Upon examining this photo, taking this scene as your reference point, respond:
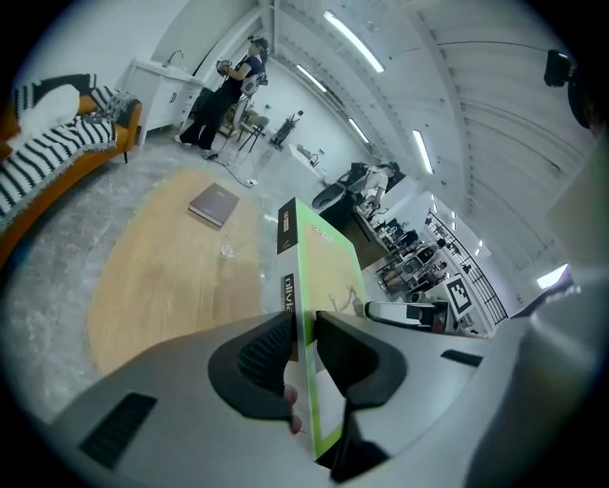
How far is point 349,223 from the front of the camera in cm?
183.4

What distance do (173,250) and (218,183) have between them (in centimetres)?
50.9

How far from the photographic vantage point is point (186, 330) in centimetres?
28.0

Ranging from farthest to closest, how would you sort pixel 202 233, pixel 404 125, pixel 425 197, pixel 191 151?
1. pixel 425 197
2. pixel 404 125
3. pixel 191 151
4. pixel 202 233

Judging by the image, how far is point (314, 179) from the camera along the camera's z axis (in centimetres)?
301.8

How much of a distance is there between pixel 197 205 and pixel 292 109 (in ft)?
18.901

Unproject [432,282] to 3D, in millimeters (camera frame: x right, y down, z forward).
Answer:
(4098, 1321, 3551)

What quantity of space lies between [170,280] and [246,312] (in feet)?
0.847

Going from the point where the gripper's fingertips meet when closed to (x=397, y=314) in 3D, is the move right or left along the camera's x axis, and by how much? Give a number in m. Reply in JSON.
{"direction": "right", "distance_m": 0.122}

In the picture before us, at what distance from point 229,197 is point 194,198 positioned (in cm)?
19.0

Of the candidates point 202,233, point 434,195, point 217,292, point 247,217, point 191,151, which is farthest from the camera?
point 434,195

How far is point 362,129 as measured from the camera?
4268 mm

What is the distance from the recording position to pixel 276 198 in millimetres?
2217

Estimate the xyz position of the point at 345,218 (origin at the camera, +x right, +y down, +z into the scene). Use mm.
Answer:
(586, -300, 1897)

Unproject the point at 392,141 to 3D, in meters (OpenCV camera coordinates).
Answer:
(2.909, -3.219, 3.677)

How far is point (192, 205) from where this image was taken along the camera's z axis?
19.65 inches

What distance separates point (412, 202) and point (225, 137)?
18.552ft

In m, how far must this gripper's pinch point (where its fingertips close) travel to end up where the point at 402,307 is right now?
0.149

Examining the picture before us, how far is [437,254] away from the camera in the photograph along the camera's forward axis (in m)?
2.601

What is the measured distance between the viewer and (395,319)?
0.163 m

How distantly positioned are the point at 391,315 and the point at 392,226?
5.325 m

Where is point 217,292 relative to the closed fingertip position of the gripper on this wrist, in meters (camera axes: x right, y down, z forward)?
(-0.283, 0.112, 0.301)

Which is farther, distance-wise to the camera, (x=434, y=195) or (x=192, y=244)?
(x=434, y=195)

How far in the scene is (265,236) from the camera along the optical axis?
150.2 cm

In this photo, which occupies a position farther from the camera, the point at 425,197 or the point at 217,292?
the point at 425,197

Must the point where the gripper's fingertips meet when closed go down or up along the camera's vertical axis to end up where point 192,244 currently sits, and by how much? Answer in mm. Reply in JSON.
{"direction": "up", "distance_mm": 40}

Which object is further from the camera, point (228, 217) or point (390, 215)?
point (390, 215)
